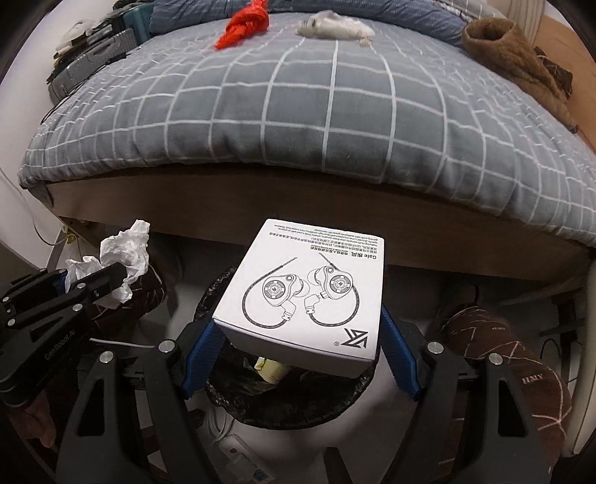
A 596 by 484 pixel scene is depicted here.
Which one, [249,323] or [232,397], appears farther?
[232,397]

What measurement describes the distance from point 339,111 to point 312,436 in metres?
0.647

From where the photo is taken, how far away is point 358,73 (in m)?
0.151

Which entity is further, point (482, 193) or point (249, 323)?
point (482, 193)

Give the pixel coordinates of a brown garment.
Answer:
(518, 55)

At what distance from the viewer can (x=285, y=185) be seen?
23.5cm

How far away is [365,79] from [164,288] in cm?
56.5

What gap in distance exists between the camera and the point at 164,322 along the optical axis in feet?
1.796

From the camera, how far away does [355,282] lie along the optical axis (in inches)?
4.01

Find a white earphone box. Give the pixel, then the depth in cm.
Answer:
(309, 286), 10.1 cm

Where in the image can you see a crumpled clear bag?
(331,23)

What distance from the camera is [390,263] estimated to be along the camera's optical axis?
352mm

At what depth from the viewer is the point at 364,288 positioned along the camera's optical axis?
9.9 centimetres

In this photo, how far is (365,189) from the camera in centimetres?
22.0

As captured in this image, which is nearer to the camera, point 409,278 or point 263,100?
point 263,100

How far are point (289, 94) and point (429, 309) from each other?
618mm

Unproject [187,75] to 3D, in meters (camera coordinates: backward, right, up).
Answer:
(-0.170, -0.122, 0.176)

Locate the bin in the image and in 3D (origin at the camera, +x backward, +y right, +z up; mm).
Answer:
(279, 406), at (-287, -37, -251)

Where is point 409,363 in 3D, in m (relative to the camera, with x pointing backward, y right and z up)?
(-0.066, 0.037, -0.042)

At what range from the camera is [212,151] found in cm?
17.7

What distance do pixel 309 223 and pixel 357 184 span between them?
3.50 inches

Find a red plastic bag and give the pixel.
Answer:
(243,23)
